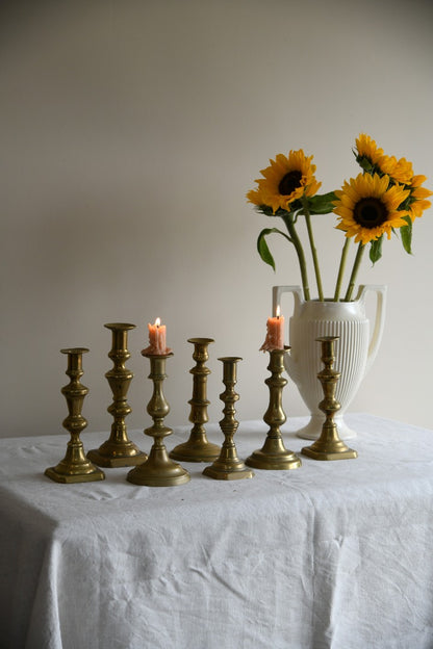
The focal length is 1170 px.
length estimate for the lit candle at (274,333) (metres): 0.08
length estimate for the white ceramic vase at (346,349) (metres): 0.25
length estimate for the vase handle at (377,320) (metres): 0.17
